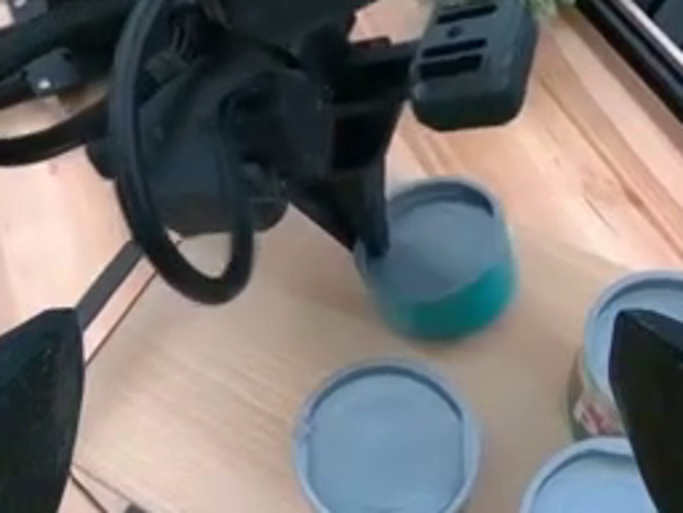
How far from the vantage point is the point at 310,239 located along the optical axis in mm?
420

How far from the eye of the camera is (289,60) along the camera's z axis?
0.924ft

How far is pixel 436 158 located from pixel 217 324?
0.28 m

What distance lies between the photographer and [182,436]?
1.219ft

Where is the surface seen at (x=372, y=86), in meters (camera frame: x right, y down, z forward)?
(0.010, -0.061, 0.309)

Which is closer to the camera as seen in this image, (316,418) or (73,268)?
(316,418)

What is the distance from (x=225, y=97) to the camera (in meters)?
0.26

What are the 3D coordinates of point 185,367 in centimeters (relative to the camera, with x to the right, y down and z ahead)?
(-7.1, 4.9, 38.8)

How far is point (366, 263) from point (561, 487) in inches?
5.36

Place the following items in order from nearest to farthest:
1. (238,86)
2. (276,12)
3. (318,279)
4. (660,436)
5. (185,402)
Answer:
1. (660,436)
2. (276,12)
3. (238,86)
4. (185,402)
5. (318,279)

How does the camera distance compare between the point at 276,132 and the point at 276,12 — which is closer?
the point at 276,12

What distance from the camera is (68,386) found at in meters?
0.10

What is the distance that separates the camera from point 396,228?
0.38 metres

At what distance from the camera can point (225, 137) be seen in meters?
0.26

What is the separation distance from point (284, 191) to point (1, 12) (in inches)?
22.61

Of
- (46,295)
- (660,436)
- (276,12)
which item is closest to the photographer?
(660,436)

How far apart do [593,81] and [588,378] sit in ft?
1.26

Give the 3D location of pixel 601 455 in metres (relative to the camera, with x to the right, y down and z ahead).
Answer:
(0.079, 0.060, 0.277)

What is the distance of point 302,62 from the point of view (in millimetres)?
290

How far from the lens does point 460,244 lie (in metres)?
0.38

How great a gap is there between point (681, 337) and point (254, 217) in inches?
7.31

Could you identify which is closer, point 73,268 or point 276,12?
point 276,12

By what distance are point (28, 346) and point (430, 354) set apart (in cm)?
30.5
